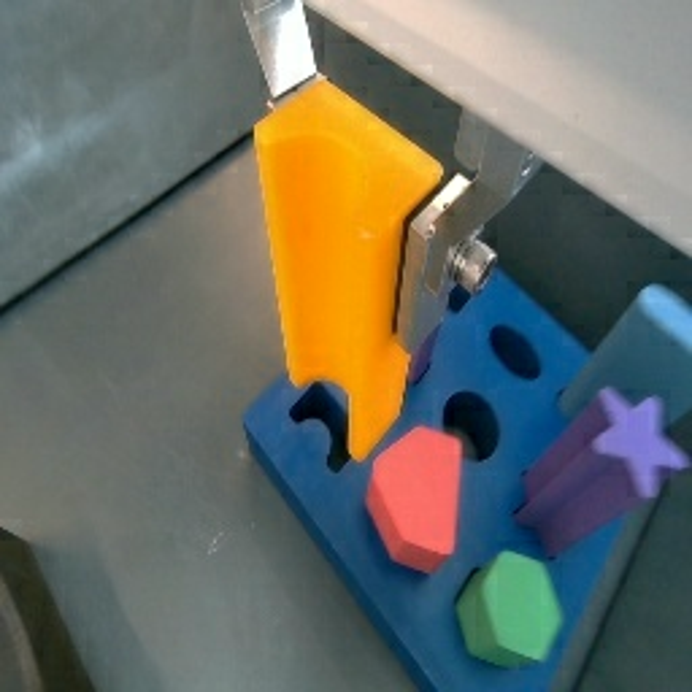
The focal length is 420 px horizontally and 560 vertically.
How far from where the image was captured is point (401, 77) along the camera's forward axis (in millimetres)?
410

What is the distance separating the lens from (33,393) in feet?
1.19

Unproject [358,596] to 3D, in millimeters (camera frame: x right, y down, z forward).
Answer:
(14, 130, 290)

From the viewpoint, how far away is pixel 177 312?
0.40 meters

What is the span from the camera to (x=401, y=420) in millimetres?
312

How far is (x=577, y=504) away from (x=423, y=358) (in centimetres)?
11.8

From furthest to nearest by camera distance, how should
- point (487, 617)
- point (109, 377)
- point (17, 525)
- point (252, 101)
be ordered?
point (252, 101)
point (109, 377)
point (17, 525)
point (487, 617)

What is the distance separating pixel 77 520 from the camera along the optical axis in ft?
1.05

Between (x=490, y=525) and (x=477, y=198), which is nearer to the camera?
(x=477, y=198)

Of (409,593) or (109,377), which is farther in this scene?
(109,377)

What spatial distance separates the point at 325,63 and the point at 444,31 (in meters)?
0.45

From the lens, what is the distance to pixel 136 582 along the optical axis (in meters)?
0.31

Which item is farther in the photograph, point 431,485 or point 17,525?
point 17,525

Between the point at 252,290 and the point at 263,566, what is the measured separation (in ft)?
0.64

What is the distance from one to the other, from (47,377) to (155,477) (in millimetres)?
128

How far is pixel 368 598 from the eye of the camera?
26.8cm

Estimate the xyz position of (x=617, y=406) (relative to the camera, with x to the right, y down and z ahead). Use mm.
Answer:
(140, 23, 210)

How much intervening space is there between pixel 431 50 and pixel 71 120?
17.69 inches

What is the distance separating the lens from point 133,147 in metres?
0.44

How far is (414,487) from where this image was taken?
24.0cm

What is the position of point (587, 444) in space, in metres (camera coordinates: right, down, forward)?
(0.135, 0.040, 0.226)

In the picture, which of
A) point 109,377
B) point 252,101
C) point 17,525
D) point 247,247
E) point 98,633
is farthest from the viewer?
point 252,101

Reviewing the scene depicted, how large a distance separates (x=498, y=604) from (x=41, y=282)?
0.44m
